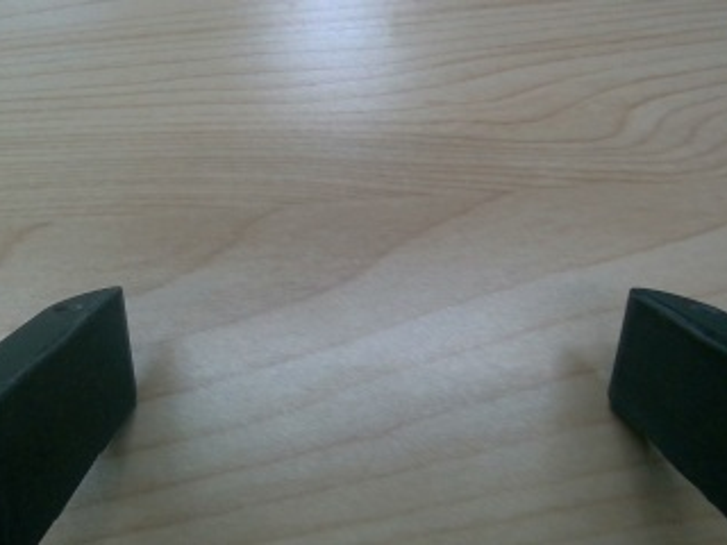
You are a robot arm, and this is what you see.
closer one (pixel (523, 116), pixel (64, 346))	Pixel (64, 346)
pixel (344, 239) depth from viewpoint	11.0 centimetres
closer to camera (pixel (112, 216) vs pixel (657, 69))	Pixel (112, 216)
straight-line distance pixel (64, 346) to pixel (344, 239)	6.2 centimetres
